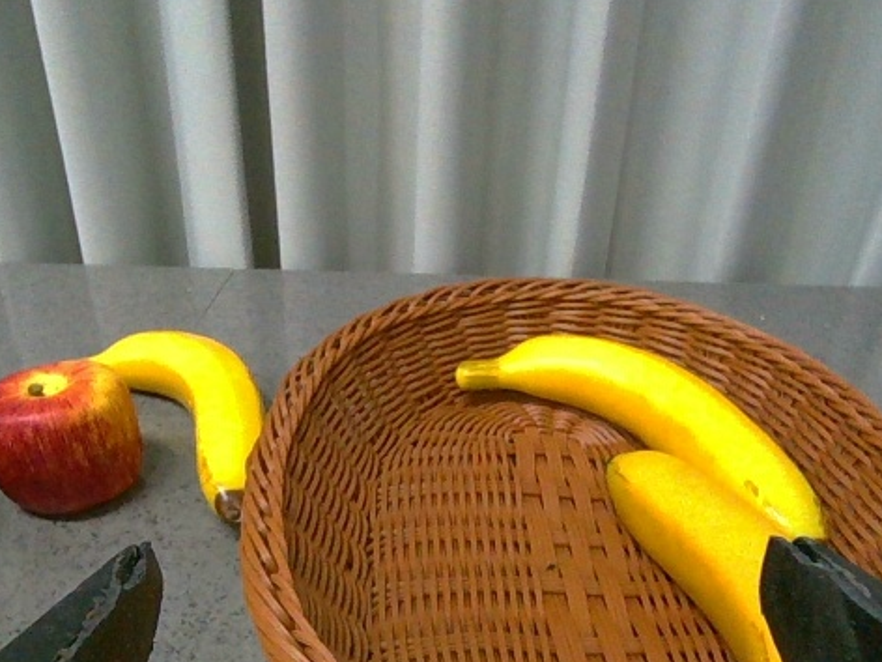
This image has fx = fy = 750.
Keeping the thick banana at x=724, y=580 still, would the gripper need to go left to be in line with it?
no
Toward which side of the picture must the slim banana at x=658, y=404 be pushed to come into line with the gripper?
left
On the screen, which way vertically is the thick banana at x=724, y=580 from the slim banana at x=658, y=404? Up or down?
down
